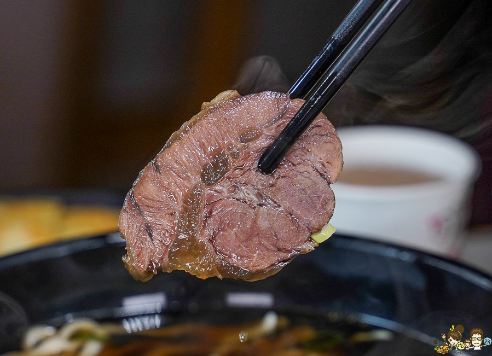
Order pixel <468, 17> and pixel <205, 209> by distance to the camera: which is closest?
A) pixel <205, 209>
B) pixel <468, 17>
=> A
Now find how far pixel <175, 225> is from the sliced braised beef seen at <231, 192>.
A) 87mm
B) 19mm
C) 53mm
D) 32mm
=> B
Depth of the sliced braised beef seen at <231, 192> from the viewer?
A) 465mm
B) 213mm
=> B
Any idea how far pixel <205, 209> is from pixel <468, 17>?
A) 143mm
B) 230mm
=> A
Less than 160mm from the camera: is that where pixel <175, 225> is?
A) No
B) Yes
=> A
